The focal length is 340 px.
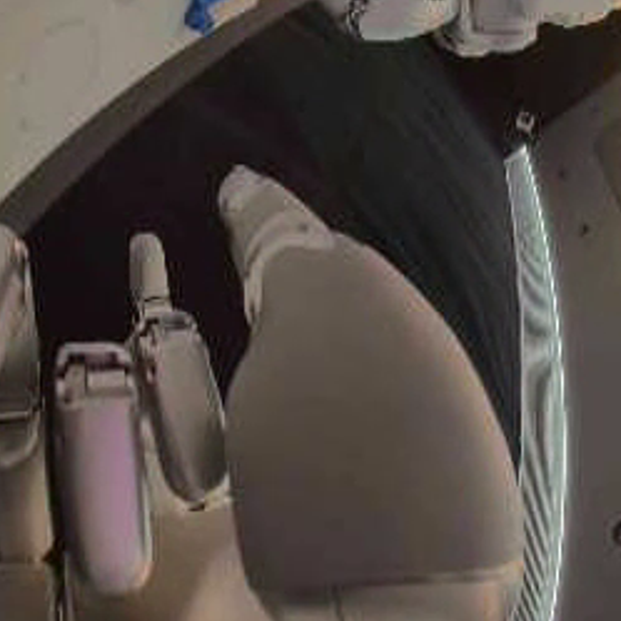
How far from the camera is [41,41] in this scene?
0.108 meters

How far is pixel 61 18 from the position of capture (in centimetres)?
11.1

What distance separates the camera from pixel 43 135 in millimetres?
156

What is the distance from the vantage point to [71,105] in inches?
6.56

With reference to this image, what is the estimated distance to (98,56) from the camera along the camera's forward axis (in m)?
0.161

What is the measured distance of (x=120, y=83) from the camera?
0.210m

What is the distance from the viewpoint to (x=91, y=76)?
0.551 ft

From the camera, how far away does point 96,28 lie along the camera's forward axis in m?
0.141

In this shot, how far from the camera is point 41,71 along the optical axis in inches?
4.76
